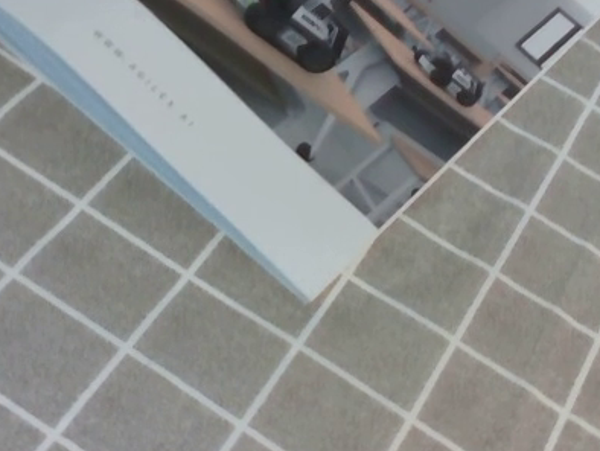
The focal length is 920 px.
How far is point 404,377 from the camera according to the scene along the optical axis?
1.154 ft

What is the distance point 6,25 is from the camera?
0.379m

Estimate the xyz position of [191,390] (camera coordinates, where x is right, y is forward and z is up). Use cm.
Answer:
(-3.9, 32.4, -5.9)

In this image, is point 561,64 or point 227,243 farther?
point 561,64

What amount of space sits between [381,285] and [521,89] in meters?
0.143

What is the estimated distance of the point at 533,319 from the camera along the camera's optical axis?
38.5cm

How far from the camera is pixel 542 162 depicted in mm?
437

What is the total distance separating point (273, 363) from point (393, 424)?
50mm

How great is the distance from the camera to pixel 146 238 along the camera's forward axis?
1.159ft

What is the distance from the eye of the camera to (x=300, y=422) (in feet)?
1.080

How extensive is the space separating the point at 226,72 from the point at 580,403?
199mm

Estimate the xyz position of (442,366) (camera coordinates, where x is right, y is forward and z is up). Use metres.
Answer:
(0.056, 0.359, -0.055)

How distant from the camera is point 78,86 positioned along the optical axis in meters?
0.372

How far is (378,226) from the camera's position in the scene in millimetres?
385

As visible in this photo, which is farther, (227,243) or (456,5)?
(456,5)

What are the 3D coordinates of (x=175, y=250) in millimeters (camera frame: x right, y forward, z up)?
(-48, 354, -10)

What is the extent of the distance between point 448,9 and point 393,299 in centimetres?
16.9

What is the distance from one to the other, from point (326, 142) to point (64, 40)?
0.377 feet

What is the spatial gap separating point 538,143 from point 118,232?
0.678 feet

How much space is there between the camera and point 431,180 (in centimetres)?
40.7
